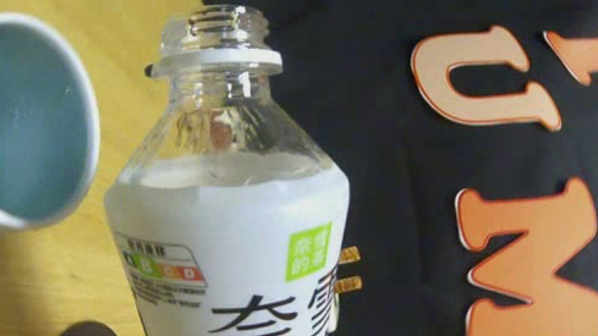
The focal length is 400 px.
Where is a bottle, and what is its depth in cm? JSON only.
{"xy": [225, 198], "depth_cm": 7.2}
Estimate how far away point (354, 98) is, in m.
0.706
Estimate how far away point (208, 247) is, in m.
0.074
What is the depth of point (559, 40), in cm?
65.3
